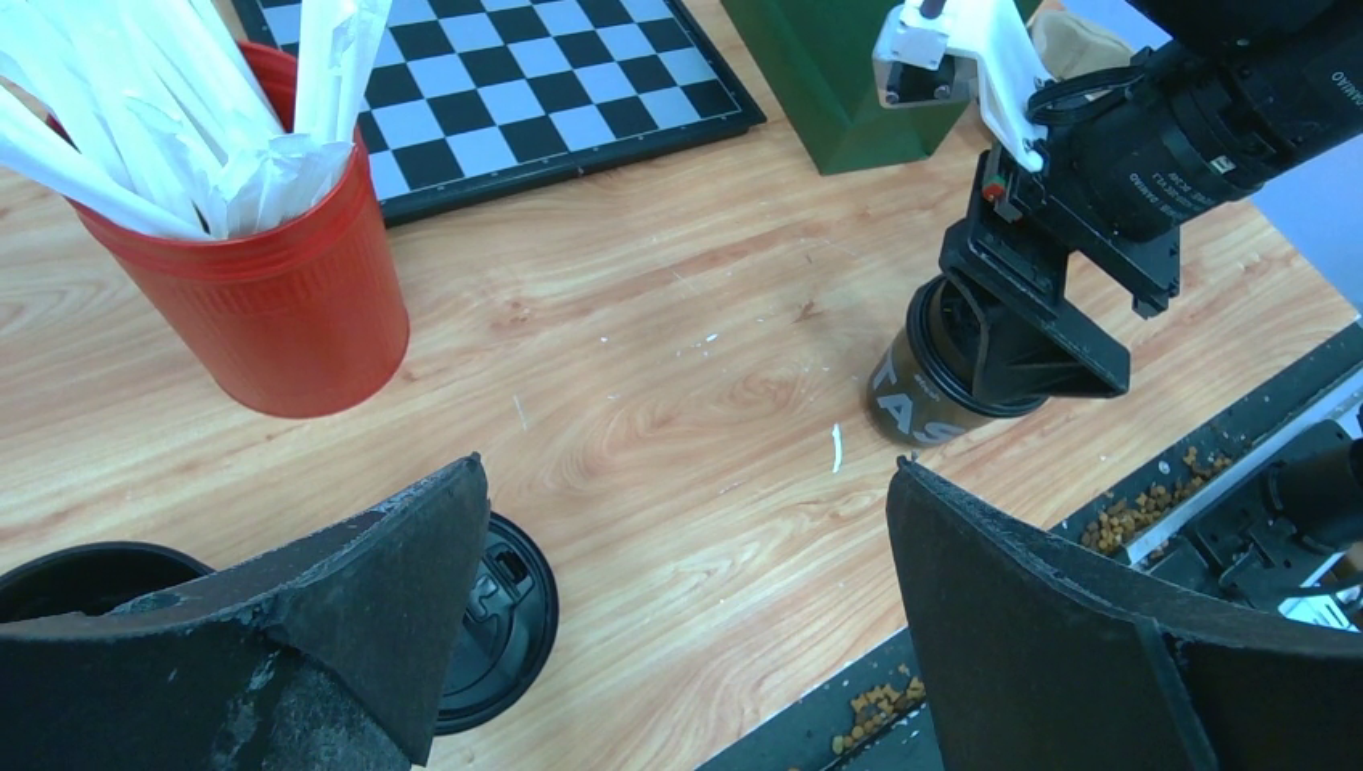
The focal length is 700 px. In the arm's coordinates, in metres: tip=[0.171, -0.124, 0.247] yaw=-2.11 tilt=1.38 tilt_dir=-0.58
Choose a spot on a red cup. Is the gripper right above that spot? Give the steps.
Red cup: pixel (282, 305)
Going straight down, the gripper lands at: (593, 640)
Gap right in the image ≈ -0.147 m
Gap up in the image ≈ 0.110 m
Image right, in the arm's axes = (cos(yaw), sin(yaw)) = (cos(-2.11), sin(-2.11)) = (-0.513, -0.858)
Image up, in the arm's axes = (-sin(yaw), cos(yaw)) = (0.858, -0.513)
Move = gap right × image right + gap up × image up = -0.147 × (-0.513, -0.858) + 0.110 × (0.858, -0.513) = (0.170, 0.070) m
Goal = tip + move = (0.171, -0.124) + (0.170, 0.070) = (0.341, -0.054) m
Distance to move = √(0.170² + 0.070²) = 0.184 m
Lined up (within 0.02 m)? 0.184 ≥ 0.02, so no
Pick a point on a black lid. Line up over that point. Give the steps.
Black lid: pixel (508, 630)
Going straight down, the gripper lands at: (593, 640)
Gap right in the image ≈ -0.040 m
Gap up in the image ≈ -0.007 m
Image right, in the arm's axes = (cos(yaw), sin(yaw)) = (cos(-2.11), sin(-2.11)) = (-0.513, -0.858)
Image up, in the arm's axes = (-sin(yaw), cos(yaw)) = (0.858, -0.513)
Move = gap right × image right + gap up × image up = -0.040 × (-0.513, -0.858) + (-0.007) × (0.858, -0.513) = (0.015, 0.038) m
Goal = tip + move = (0.171, -0.124) + (0.015, 0.038) = (0.186, -0.086) m
Distance to move = √(0.015² + 0.038²) = 0.041 m
Lined up already (within 0.02 m)? 0.041 ≥ 0.02, so no
